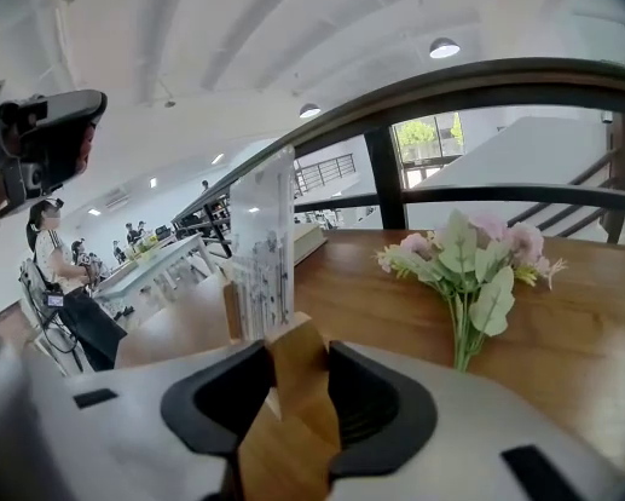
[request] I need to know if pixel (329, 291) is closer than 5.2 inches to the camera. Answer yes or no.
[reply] No
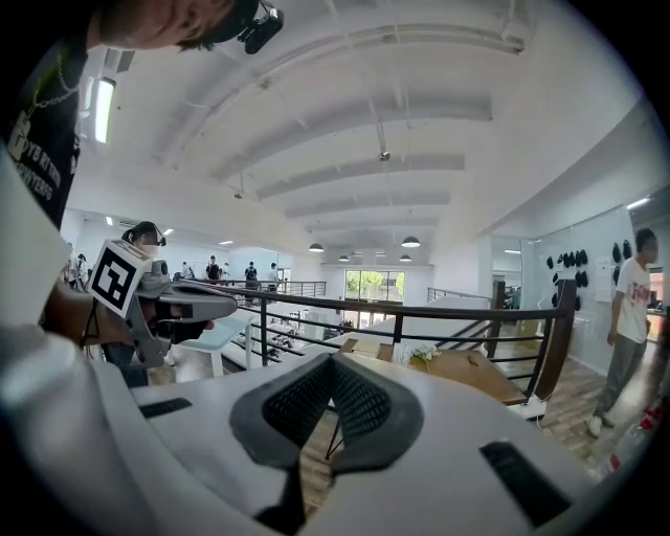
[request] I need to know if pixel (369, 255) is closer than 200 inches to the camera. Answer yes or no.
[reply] No
